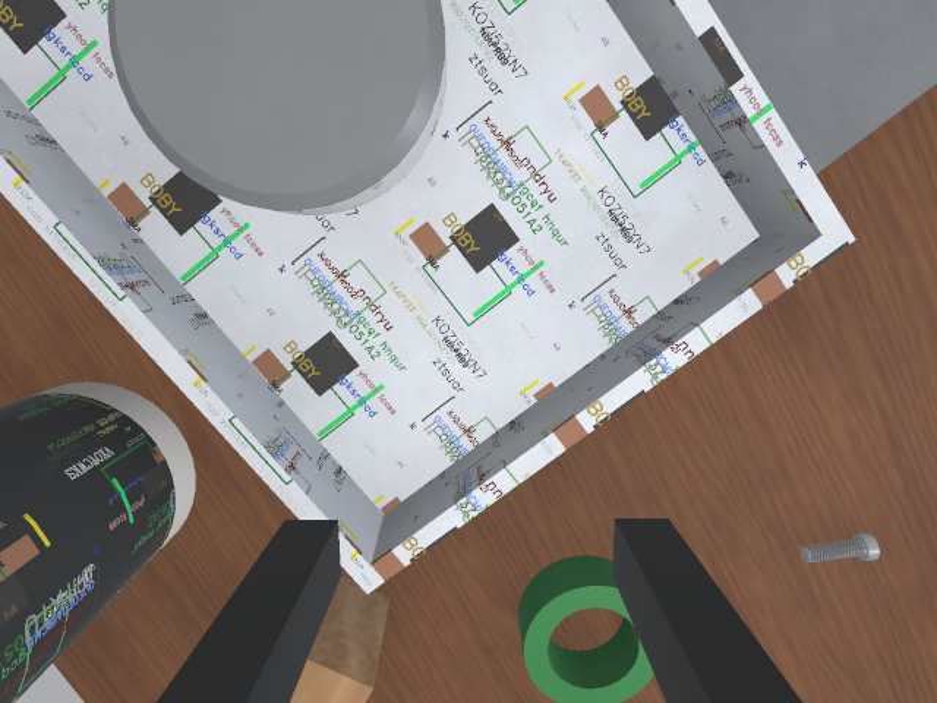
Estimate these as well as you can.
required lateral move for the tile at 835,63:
right
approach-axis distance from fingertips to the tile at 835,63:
63 mm
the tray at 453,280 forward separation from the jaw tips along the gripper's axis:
64 mm
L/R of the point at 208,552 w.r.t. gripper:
left
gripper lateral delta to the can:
left: 48 mm
